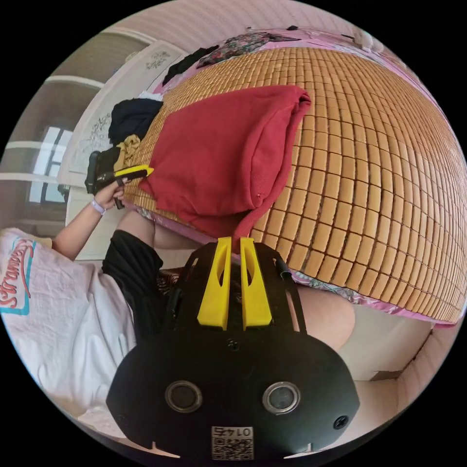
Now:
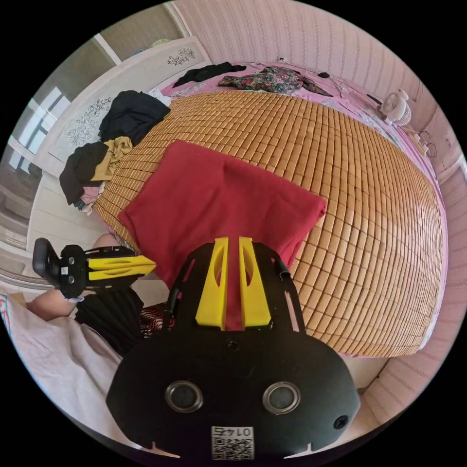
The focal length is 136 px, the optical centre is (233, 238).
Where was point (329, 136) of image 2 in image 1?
[297, 65]
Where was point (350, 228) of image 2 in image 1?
[338, 121]
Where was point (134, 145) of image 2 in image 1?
[141, 139]
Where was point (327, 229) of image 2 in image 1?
[307, 127]
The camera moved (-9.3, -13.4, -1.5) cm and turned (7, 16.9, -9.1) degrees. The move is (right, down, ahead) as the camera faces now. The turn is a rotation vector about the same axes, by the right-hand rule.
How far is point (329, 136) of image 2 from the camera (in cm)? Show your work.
In image 1: (297, 65)
Lens distortion: too large to triangulate
Depth by eye ≈ 28.5 cm
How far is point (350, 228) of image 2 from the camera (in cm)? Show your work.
In image 1: (338, 121)
Lens distortion: too large to triangulate
Depth by eye ≈ 22.9 cm
